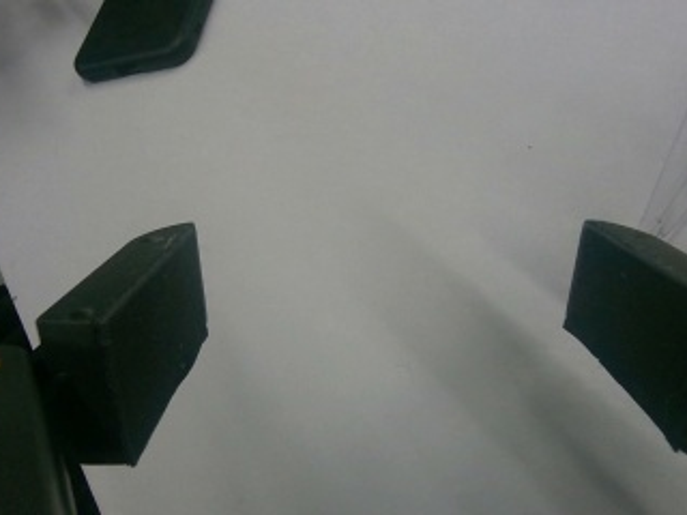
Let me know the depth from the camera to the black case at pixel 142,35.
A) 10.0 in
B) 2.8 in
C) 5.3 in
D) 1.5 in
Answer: A
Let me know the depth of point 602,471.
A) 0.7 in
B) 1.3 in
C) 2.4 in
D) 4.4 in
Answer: D
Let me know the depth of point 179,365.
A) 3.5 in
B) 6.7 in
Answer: A
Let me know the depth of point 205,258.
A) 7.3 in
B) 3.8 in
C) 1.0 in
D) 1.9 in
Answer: A
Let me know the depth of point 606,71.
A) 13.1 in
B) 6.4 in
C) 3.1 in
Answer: B
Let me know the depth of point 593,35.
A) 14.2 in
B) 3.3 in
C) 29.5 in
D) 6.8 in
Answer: D
